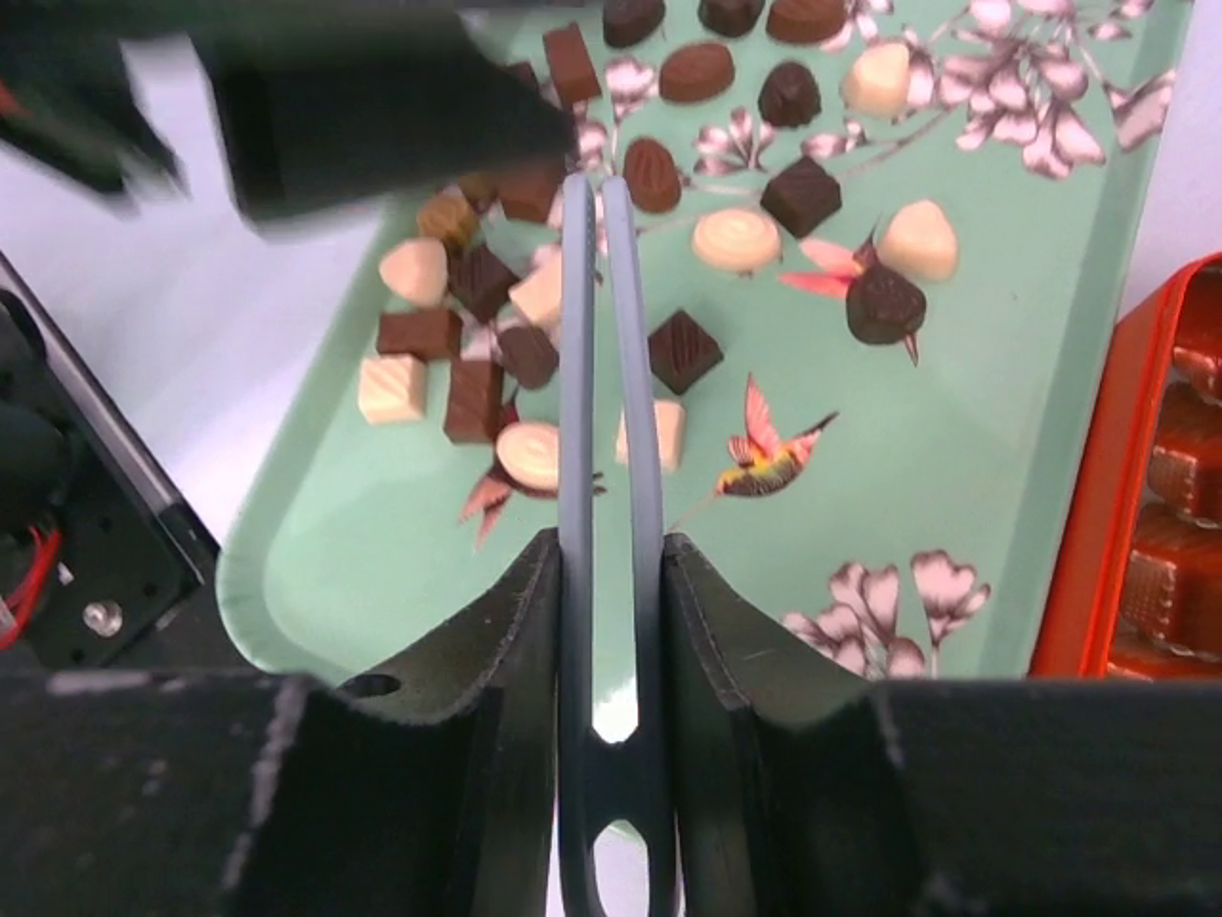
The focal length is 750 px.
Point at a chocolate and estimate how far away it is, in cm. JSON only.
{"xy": [684, 352], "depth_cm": 30.5}
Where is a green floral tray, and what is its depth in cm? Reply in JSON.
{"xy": [902, 553], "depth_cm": 28.6}
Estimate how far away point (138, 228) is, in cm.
38.4
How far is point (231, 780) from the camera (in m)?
0.03
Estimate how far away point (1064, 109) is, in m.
0.33
